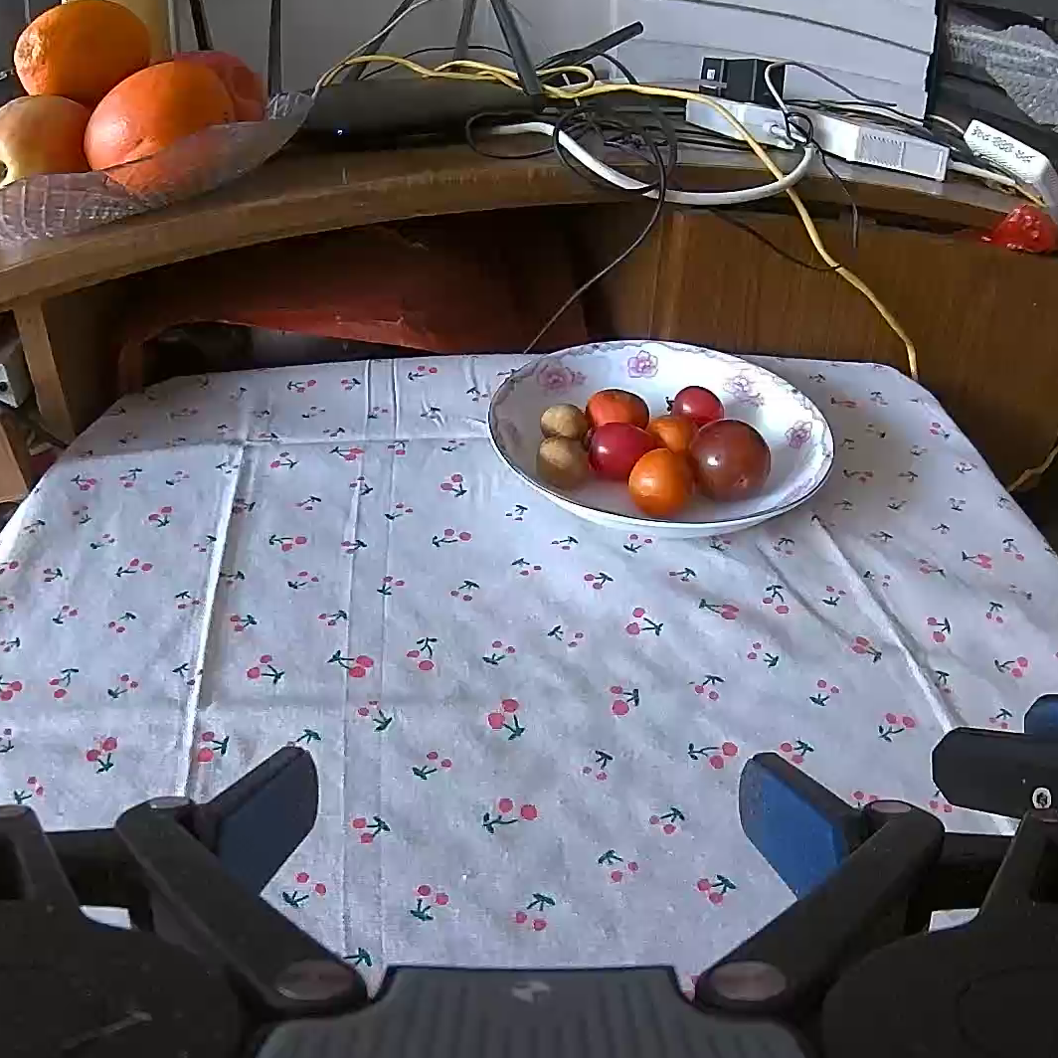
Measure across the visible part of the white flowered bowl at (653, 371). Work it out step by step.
Real size ≈ 18.0 cm
Edges: (490, 408), (832, 466)
Apparent size = √((832 − 490)² + (466 − 408)²) = 347 px
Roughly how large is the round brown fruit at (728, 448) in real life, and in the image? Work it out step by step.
Real size ≈ 4.0 cm
Edges: (721, 419), (741, 497)
Apparent size = √((741 − 721)² + (497 − 419)²) = 81 px
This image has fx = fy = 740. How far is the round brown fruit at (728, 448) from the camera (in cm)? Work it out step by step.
Distance = focal length × real size ÷ apparent size = 740 × 4.0 ÷ 81 = 36.5 cm
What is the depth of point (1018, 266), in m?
0.456
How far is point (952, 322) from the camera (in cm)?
48.4
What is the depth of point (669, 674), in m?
0.293
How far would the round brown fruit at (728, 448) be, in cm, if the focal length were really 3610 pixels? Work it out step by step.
Distance = focal length × real size ÷ apparent size = 3610 × 4.0 ÷ 81 = 178.3 cm
